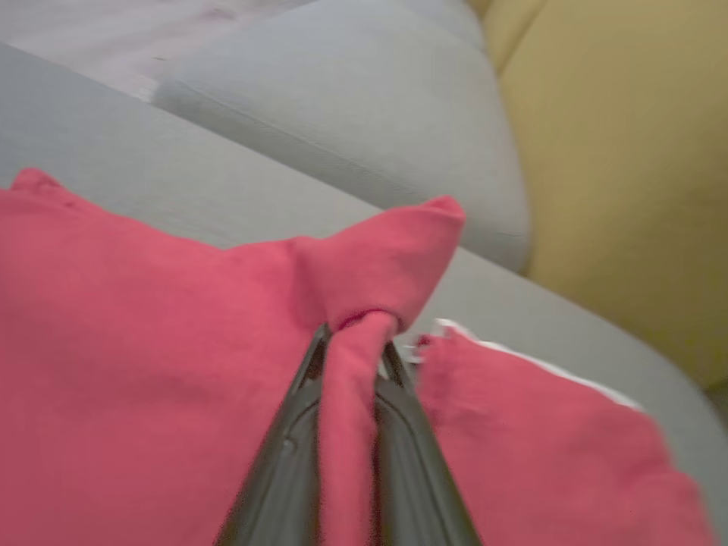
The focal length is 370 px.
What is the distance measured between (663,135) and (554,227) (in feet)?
0.475

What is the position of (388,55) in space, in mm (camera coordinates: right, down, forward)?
(50, -448, 810)

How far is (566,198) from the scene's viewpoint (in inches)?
19.97

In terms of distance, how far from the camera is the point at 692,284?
437 millimetres

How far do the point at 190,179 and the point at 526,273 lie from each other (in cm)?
43.8

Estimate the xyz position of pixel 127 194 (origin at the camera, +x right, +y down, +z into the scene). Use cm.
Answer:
(-15.6, -5.2, 24.3)

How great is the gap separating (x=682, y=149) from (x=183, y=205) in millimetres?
473

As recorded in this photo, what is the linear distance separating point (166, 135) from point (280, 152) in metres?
0.172

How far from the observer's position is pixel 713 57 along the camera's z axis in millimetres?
408

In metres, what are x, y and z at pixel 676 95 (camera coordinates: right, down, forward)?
(0.335, -0.190, 0.419)

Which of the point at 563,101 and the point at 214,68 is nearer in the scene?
the point at 214,68

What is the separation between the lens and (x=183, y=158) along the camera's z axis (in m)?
0.302

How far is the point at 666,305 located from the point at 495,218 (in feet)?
0.757

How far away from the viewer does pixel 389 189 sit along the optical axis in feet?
1.638

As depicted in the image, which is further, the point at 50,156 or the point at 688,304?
the point at 688,304

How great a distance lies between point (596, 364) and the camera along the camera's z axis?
353 mm

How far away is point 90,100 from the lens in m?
0.311

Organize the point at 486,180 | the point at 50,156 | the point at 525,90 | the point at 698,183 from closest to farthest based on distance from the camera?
the point at 50,156, the point at 698,183, the point at 486,180, the point at 525,90

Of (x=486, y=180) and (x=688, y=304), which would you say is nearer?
(x=688, y=304)

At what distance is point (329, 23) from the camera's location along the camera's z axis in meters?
0.818

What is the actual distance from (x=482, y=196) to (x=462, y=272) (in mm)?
250

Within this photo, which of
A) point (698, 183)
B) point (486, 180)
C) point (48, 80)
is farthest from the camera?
point (486, 180)

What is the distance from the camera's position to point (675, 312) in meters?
0.464
